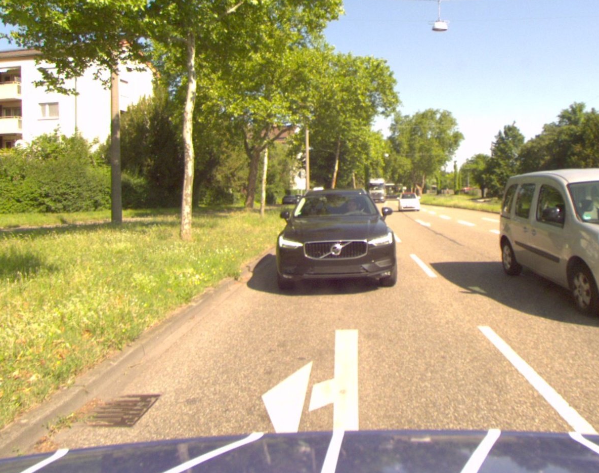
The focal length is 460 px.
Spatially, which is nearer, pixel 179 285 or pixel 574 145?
pixel 179 285

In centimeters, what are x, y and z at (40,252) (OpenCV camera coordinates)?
(-607, 32, 1164)

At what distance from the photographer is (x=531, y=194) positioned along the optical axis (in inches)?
266

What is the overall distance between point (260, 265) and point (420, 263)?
3639 mm

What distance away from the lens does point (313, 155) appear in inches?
1942

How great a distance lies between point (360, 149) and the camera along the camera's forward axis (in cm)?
5413

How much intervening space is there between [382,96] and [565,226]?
23.6 meters

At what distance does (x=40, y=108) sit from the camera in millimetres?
38137

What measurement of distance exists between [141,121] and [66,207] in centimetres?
1109

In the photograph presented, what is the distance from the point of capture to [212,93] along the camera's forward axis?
68.0 ft

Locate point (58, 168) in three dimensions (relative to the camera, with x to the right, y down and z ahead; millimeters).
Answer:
(-14267, -4227, 28951)

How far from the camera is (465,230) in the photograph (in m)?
17.4

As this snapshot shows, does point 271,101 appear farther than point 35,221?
No

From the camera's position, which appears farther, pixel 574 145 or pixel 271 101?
pixel 574 145

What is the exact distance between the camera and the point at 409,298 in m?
7.17

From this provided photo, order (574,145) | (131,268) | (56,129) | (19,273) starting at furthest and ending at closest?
(574,145)
(56,129)
(131,268)
(19,273)

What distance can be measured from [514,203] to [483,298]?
1.76 m

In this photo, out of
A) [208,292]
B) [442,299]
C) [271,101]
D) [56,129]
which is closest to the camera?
[442,299]

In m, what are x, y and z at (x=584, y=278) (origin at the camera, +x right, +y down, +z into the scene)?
(3.22, 0.46, 4.93)

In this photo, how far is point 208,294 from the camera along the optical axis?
7.49 m

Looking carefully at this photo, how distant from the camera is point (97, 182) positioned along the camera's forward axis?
3131 centimetres

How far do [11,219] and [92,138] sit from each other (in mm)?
15044

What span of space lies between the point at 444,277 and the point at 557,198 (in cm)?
300
